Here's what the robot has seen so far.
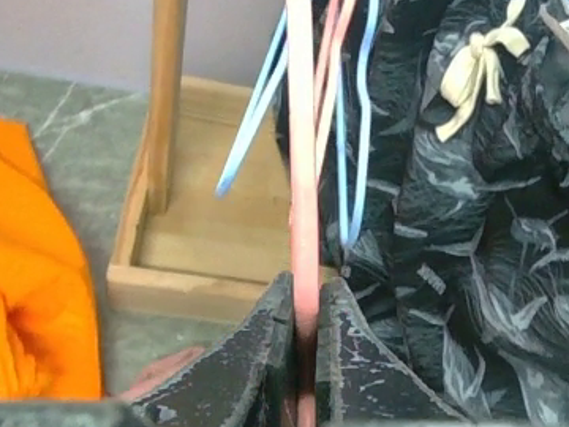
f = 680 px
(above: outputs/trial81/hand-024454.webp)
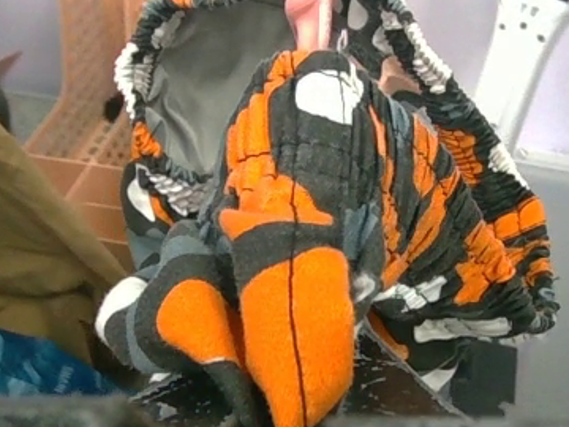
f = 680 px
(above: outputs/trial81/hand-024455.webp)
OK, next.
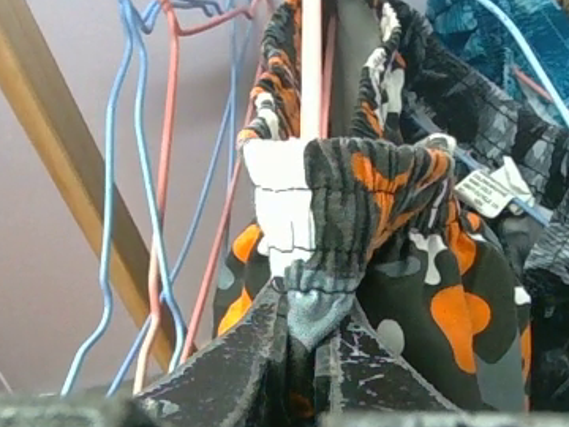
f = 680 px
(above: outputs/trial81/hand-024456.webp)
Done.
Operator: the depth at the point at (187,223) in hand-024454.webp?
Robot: Around 658 mm
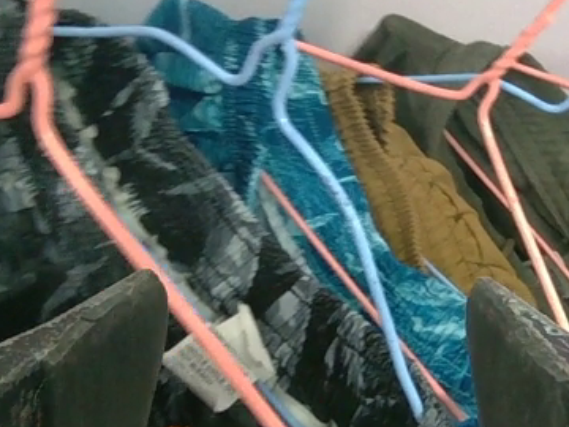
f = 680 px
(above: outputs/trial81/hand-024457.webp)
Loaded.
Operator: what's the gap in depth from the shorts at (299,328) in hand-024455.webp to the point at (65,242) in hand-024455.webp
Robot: Around 488 mm
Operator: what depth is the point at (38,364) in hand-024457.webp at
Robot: Around 94 mm
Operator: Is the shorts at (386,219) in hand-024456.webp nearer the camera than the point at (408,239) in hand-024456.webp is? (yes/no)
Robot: Yes
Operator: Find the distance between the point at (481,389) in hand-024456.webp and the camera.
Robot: Around 177 mm
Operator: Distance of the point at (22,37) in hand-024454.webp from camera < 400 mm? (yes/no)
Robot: No
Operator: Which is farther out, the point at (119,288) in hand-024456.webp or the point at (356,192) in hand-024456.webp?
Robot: The point at (119,288) in hand-024456.webp
